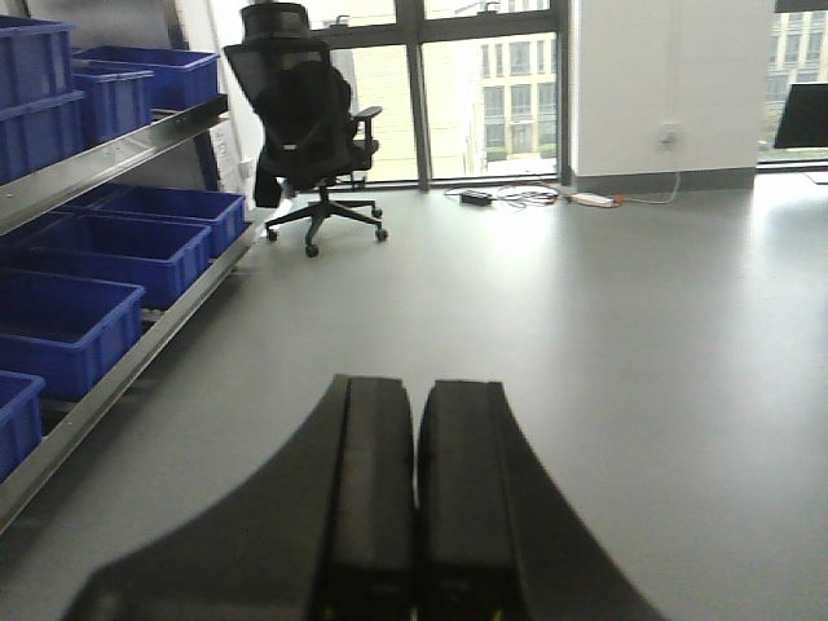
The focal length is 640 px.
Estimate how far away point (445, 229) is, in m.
3.126
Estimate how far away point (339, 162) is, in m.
2.909
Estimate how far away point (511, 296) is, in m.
2.384
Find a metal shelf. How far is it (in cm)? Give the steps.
Location: (117, 150)
Edge pixels: (102, 143), (118, 176)
Size in pixels = √((118 − 102)² + (176 − 143)²) = 37 px
True size ≈ 10.6 cm
Depth = focal length × true size ÷ size in pixels = 640 × 10.6 ÷ 37 = 183.4 cm
